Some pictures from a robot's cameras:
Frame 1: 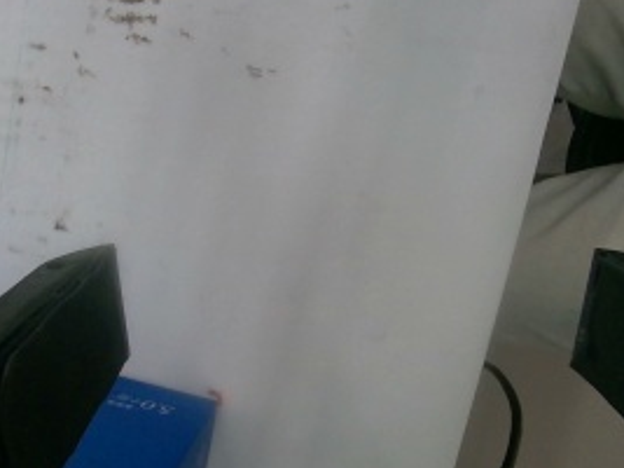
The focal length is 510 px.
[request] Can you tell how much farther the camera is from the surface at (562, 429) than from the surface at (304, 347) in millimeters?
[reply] around 657 mm
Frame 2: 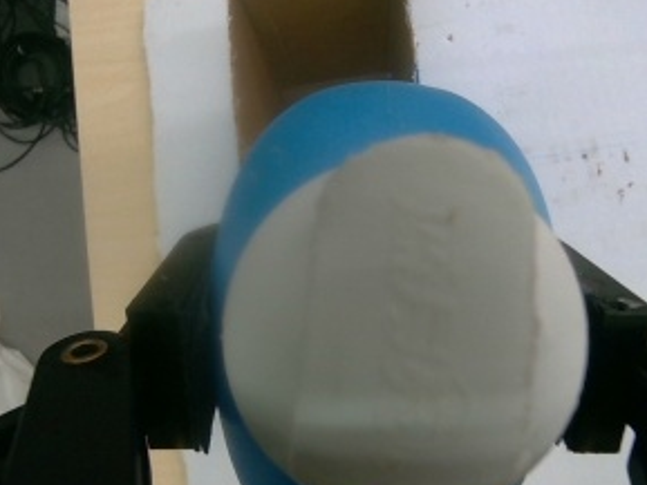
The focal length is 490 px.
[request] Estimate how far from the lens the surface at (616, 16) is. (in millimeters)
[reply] around 399 mm
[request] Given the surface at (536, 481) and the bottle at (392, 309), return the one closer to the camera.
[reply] the bottle at (392, 309)
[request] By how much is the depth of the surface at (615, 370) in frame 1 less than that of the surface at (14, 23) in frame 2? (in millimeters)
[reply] 1059 mm
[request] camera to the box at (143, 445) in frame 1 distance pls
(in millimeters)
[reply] around 233 mm
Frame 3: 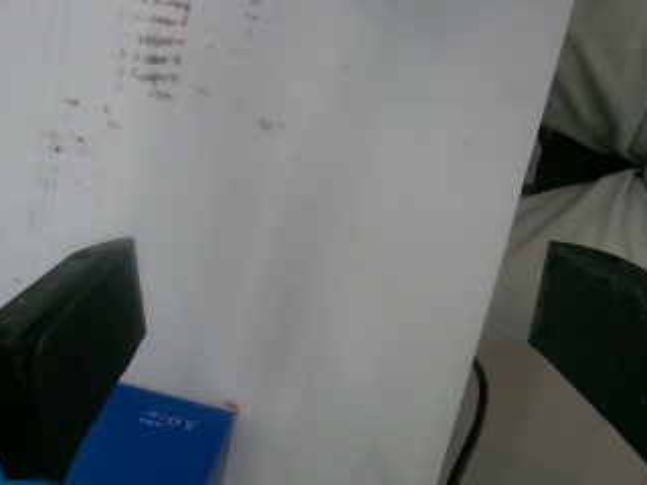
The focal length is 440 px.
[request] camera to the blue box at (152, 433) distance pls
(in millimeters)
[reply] around 250 mm
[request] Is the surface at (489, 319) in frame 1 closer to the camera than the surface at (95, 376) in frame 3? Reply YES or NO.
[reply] NO
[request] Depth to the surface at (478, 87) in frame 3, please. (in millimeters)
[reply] around 270 mm
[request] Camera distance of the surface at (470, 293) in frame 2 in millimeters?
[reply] around 63 mm
